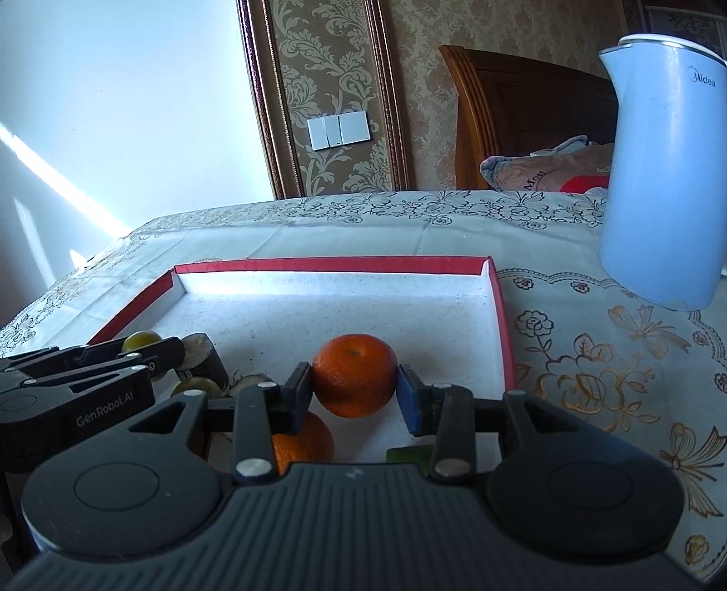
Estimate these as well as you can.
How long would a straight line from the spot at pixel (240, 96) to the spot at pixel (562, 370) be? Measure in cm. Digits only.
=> 92
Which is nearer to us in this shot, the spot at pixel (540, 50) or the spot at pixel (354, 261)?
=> spot at pixel (354, 261)
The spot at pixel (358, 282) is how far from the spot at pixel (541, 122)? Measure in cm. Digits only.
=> 125
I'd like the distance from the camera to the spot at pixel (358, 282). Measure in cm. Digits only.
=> 28
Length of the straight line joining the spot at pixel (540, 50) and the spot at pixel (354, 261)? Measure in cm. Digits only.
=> 155
